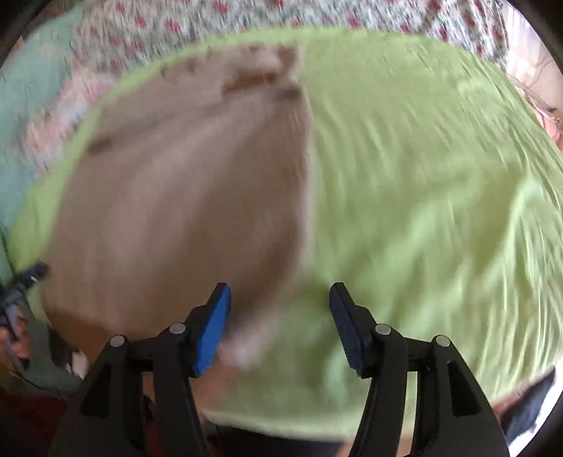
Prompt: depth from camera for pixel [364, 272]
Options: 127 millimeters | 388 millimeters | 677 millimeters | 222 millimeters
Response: 127 millimeters

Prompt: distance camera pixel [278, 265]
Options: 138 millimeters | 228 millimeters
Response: 138 millimeters

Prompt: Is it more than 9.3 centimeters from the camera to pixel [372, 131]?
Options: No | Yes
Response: Yes

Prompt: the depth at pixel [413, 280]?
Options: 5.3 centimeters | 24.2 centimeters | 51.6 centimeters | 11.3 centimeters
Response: 11.3 centimeters

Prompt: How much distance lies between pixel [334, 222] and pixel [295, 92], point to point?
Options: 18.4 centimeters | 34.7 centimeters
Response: 18.4 centimeters

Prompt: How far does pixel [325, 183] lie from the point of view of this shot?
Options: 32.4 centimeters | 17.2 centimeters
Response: 17.2 centimeters

